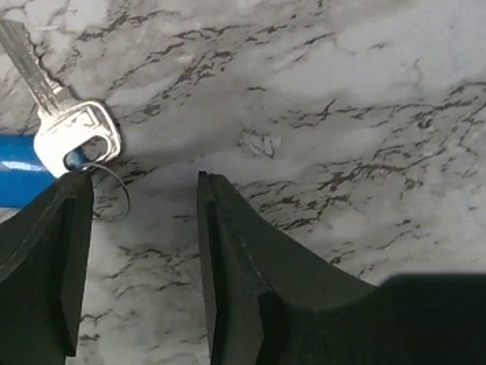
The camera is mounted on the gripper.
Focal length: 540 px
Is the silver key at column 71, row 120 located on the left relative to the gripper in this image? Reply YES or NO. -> YES
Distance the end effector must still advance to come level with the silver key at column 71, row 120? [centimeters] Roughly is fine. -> 2 cm
